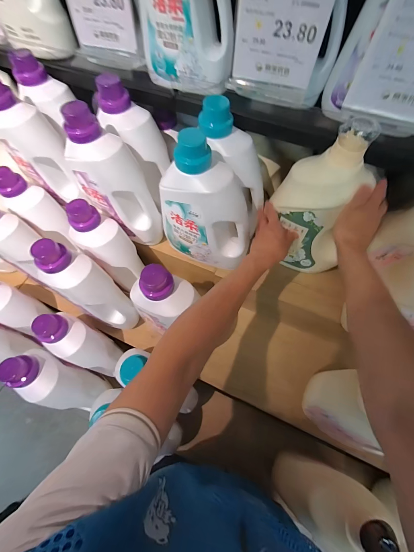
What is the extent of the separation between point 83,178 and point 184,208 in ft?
0.82

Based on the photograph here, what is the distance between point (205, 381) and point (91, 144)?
0.64 meters

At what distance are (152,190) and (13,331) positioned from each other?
1.984 ft

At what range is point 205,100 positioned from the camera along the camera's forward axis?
0.46 metres

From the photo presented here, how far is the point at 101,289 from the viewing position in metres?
0.59

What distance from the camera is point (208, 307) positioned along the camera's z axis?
35.6 cm

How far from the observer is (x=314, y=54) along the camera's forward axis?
417 mm

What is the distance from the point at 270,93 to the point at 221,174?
191 millimetres

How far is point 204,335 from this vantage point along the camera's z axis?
1.134 feet

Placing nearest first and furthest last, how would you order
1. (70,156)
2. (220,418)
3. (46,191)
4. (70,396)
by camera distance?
(70,156)
(70,396)
(46,191)
(220,418)

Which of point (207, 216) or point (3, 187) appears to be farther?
point (3, 187)

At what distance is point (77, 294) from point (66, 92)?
0.51m

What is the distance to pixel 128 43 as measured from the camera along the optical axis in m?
0.52

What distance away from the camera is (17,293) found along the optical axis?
695 mm

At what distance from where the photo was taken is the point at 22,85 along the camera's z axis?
602mm

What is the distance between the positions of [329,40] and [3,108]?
0.68m

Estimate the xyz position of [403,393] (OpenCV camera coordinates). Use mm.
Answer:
(201, 120, 257)

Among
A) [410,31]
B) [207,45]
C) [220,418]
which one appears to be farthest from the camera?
[220,418]

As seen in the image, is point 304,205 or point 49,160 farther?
point 49,160

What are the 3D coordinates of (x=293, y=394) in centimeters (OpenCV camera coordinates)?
(22.8, 31.2, 65.9)

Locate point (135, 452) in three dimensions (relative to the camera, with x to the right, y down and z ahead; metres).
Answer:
(-0.066, 0.163, 0.231)

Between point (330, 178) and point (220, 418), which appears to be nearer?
point (330, 178)

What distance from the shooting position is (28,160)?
620 mm
